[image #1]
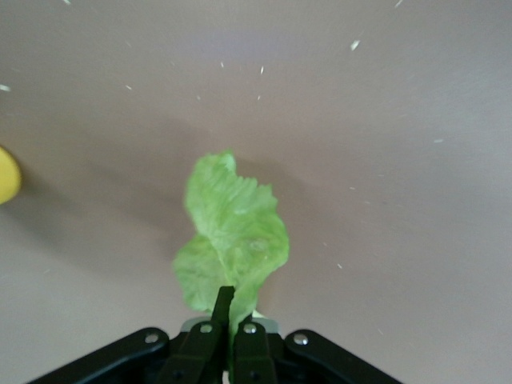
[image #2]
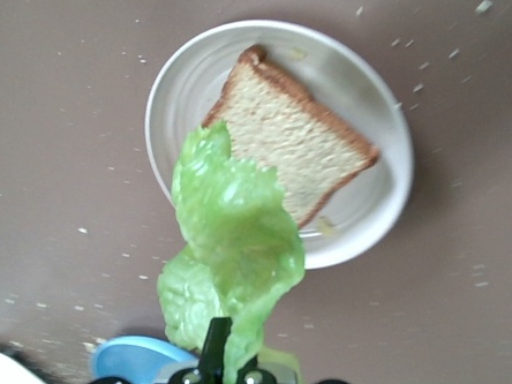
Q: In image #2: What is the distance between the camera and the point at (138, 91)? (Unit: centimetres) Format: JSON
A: {"answer_cm": 35.9}
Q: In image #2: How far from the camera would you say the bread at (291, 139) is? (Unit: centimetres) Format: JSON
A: {"answer_cm": 30.8}
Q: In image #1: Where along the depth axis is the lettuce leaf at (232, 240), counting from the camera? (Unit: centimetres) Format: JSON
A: {"answer_cm": 15.8}
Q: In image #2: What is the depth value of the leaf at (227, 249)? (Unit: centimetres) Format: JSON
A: {"answer_cm": 14.6}
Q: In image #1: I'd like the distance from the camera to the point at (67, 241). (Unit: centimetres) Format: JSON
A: {"answer_cm": 23.8}
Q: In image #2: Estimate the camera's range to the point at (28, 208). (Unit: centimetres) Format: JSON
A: {"answer_cm": 48.9}
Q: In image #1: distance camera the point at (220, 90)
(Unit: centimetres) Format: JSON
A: {"answer_cm": 18.4}
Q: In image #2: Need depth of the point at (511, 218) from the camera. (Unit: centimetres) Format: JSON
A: {"answer_cm": 30.9}
